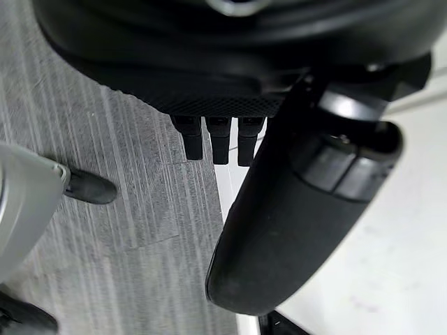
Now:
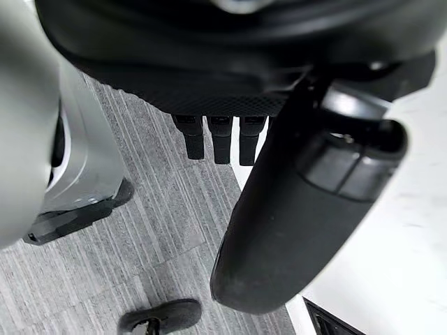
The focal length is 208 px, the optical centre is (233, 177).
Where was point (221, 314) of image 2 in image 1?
[181, 303]
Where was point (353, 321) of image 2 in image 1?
[293, 315]
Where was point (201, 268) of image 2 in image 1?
[169, 258]
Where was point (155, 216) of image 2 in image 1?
[137, 203]
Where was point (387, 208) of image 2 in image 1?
hidden
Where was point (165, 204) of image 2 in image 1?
[149, 194]
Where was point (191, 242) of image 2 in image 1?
[166, 233]
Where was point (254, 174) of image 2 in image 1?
on the gripper
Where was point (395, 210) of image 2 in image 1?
hidden
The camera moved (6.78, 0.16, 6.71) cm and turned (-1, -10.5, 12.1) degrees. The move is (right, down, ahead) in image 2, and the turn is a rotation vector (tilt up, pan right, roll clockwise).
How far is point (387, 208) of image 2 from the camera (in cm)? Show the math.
Match in image 1: hidden, so can't triangulate
Estimated depth ≈ 24.5 cm
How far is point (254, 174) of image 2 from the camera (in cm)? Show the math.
Match in image 1: it moves with the camera, so can't triangulate
Estimated depth ≈ 6.0 cm
